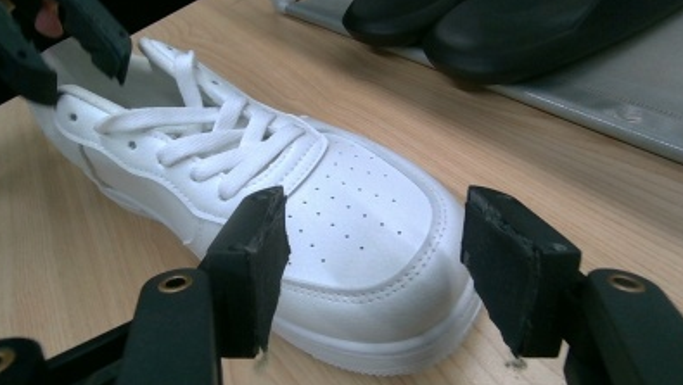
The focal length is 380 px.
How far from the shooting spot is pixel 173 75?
0.562 feet

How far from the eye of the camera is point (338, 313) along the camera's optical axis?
0.128 meters

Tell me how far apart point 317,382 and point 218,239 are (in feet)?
0.380

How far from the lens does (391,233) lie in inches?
5.26

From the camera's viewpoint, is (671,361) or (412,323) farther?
(412,323)

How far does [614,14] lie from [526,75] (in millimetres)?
60

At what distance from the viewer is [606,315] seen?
0.060 metres

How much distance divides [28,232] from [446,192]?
304 millimetres

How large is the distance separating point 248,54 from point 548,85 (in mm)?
269

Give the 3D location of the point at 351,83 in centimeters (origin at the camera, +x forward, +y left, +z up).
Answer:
(29.7, -0.8, 8.6)

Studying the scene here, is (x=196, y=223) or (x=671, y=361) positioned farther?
(x=196, y=223)

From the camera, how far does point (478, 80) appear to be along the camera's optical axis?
0.758ft

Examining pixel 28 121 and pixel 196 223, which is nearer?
pixel 196 223

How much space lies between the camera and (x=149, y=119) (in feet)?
0.503

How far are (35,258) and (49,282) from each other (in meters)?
0.032

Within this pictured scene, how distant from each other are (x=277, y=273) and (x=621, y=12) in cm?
25.7

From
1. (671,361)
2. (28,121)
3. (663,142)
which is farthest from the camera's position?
(28,121)

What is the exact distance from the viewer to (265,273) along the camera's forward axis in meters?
0.077

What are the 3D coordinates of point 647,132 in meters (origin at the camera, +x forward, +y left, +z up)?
(0.194, -0.160, 0.032)

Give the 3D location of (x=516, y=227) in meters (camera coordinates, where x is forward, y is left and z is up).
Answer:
(0.078, -0.037, -0.007)

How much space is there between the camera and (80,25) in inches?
6.90

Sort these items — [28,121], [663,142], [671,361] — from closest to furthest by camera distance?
[671,361]
[663,142]
[28,121]

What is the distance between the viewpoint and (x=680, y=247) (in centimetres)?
16.2
